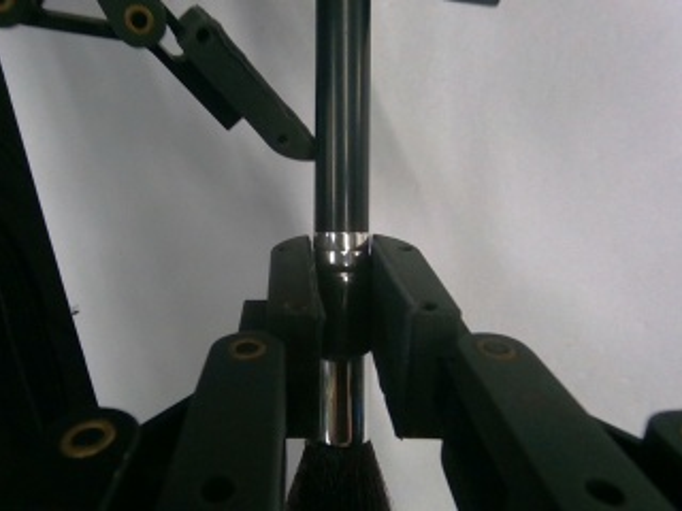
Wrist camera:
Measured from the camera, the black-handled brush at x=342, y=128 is 8.9 centimeters away.
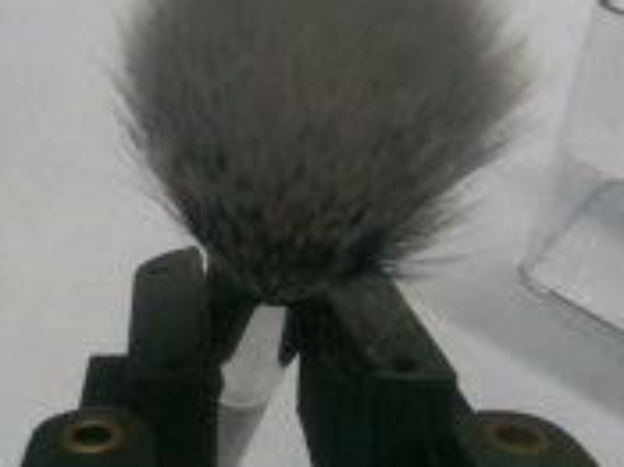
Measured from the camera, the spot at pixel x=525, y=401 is 23.5 centimeters away.
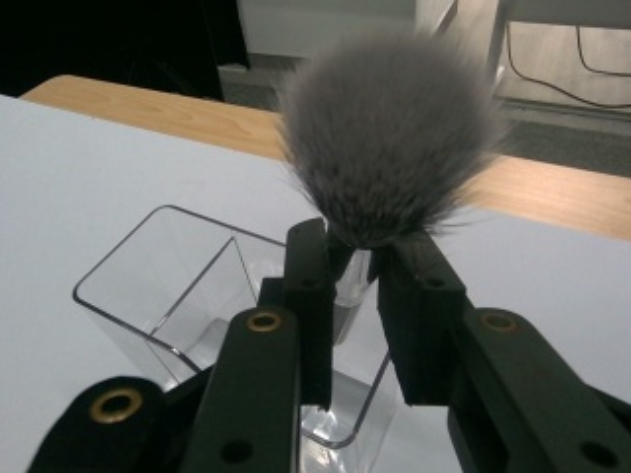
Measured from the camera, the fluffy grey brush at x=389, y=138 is 7.4 centimeters away.
